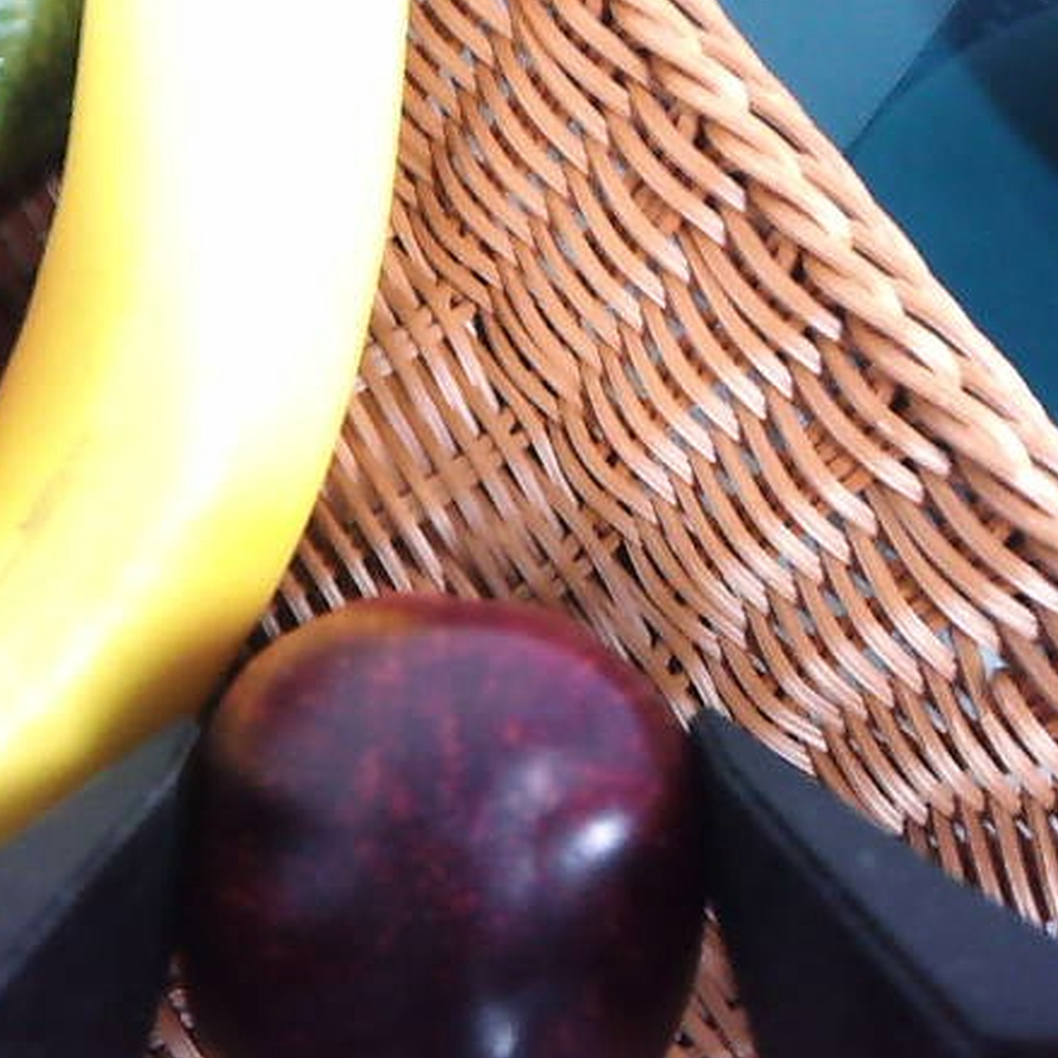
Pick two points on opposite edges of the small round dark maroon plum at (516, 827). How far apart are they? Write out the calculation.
Physical size ≈ 5.0 cm
Edges: (184, 827), (700, 827)
Apparent size = 700 − 184 = 516 px
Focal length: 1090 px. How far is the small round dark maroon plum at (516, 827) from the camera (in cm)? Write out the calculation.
Depth = focal length × physical size / apparent size = 1090 × 5.0 / 516 = 10.6 cm
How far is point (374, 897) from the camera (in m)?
0.097
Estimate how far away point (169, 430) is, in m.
0.120
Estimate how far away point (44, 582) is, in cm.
11.7
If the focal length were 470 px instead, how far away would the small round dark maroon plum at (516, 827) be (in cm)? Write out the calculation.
Depth = focal length × physical size / apparent size = 470 × 5.0 / 516 = 4.6 cm
